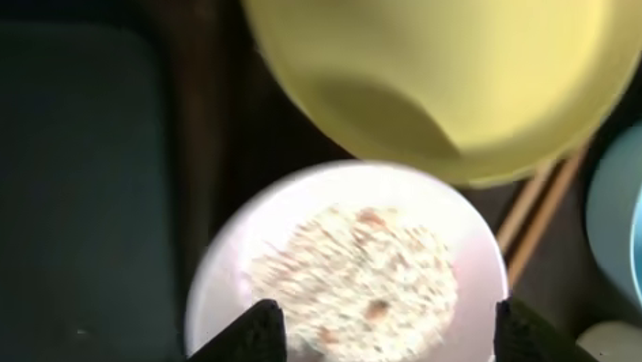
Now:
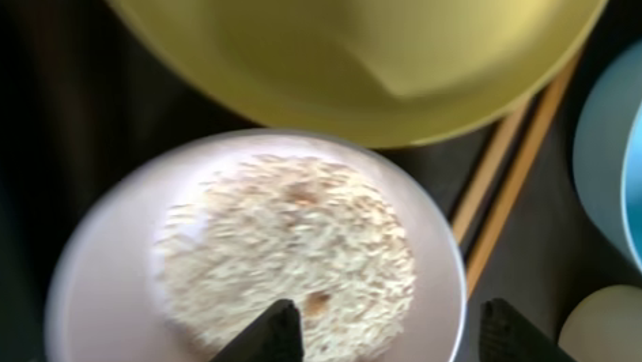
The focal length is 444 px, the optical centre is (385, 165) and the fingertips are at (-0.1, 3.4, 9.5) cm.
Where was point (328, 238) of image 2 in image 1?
[390, 255]
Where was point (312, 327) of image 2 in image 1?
[368, 329]
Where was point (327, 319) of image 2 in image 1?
[382, 323]
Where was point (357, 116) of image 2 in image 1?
[425, 157]
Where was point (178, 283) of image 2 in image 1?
[260, 282]
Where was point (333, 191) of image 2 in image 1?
[398, 216]
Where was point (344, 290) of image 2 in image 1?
[400, 300]
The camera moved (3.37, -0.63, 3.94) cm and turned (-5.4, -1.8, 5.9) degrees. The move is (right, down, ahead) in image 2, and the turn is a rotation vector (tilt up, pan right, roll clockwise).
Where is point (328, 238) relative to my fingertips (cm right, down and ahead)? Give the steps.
Same point in image 1: (390, 255)
Lens distortion: small
Corrected for the turn = (390, 255) rotated by (5.4, 1.8, -5.9) degrees = (411, 211)
Shift in x = 411 - 328 = 83 px
Pixels from centre = 411 - 385 = 26 px
Depth = (focal length * move right - pixels from centre * move ahead) / shift = (444 * 3.37 - 26 * 3.94) / 83 = (1496.28 - 102.44) / 83 = 1393.84 / 83 = 16.8 cm
Right of the camera = (x - centre x) * depth / focal length = (328 - 385) * 16.8 / 444 = -2.2 cm
Down from the camera = (y - centre y) * depth / focal length = (238 - 165) * 16.8 / 444 = 2.8 cm
Offset = (right, down, depth) - fingertips = (-2.2, 2.8, 16.8) - (-0.1, 3.4, 9.5) = (-2.1, -0.6, 7.3) cm
Between the fingers? no
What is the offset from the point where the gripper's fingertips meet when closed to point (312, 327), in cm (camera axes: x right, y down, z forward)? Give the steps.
Same point in image 1: (368, 329)
Lens distortion: small
Corrected for the turn = (368, 329) rotated by (5.4, 1.8, -5.9) degrees = (397, 283)
Shift in x = 397 - 312 = 85 px
Pixels from centre = 397 - 385 = 12 px
Depth = (focal length * move right - pixels from centre * move ahead) / shift = (444 * 3.37 - 12 * 3.94) / 85 = (1496.28 - 47.28) / 85 = 1449 / 85 = 17.0 cm
Right of the camera = (x - centre x) * depth / focal length = (312 - 385) * 17.0 / 444 = -2.8 cm
Down from the camera = (y - centre y) * depth / focal length = (327 - 165) * 17.0 / 444 = 6.2 cm
Offset = (right, down, depth) - fingertips = (-2.8, 6.2, 17.0) - (-0.1, 3.4, 9.5) = (-2.7, 2.8, 7.5) cm
Between the fingers? no
